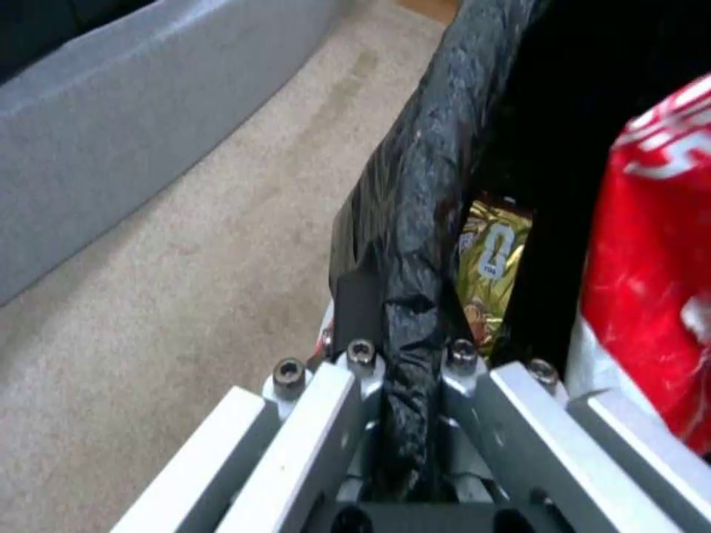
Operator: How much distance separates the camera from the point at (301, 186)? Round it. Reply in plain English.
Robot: From the lens, the point at (301, 186) is about 59cm away.
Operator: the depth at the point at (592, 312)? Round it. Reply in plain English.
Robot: Seen from the camera, the point at (592, 312) lies at a depth of 11cm.
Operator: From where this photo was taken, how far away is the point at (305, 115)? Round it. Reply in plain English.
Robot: From the lens, the point at (305, 115) is about 68cm away.
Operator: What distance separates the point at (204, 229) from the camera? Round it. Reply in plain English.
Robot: The camera is separated from the point at (204, 229) by 53cm.
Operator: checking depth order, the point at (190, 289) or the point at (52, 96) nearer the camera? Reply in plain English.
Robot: Between the point at (190, 289) and the point at (52, 96), the one that comes first in depth is the point at (52, 96).
